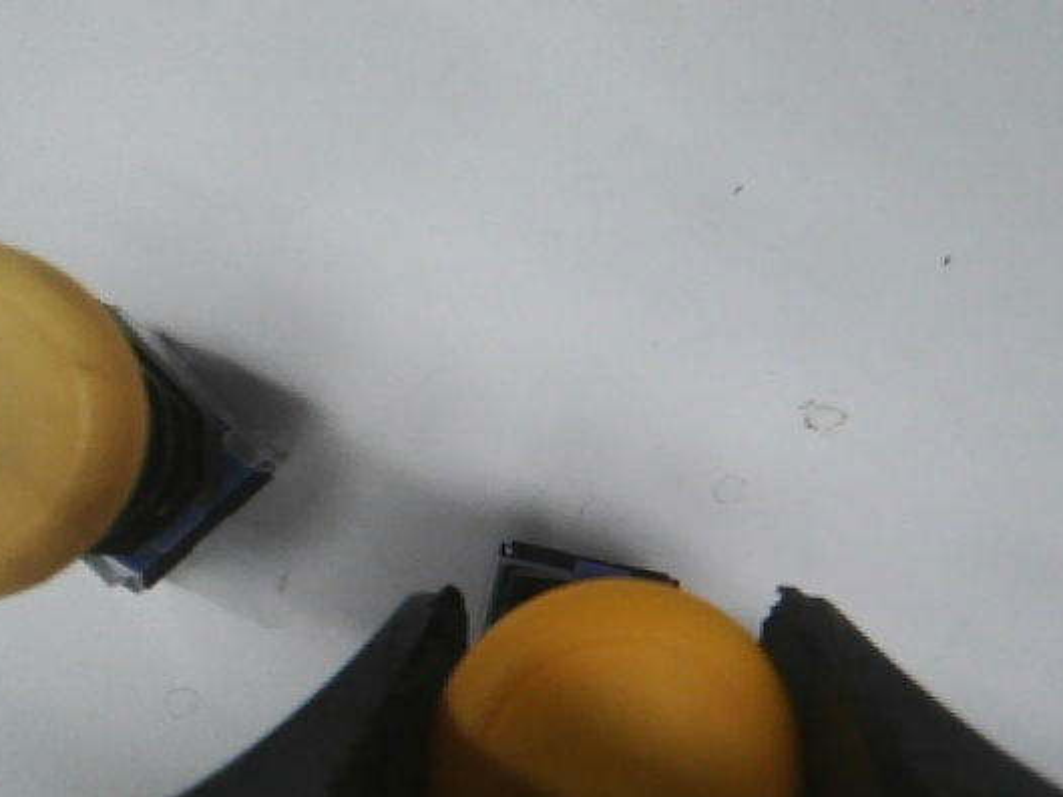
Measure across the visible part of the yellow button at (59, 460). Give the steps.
Actual span ~ 3.1 cm
Endpoints: (59, 272), (59, 569)
Apparent span = 569 - 272 = 297 px
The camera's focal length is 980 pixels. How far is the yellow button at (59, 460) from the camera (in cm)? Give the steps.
Distance from the camera = focal length * actual span / apparent span = 980 * 3.1 / 297 = 10.2 cm
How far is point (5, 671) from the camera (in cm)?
16.8
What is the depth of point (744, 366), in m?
0.192
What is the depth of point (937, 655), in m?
0.194
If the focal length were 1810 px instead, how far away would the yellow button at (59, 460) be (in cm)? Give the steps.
Distance from the camera = focal length * actual span / apparent span = 1810 * 3.1 / 297 = 18.9 cm
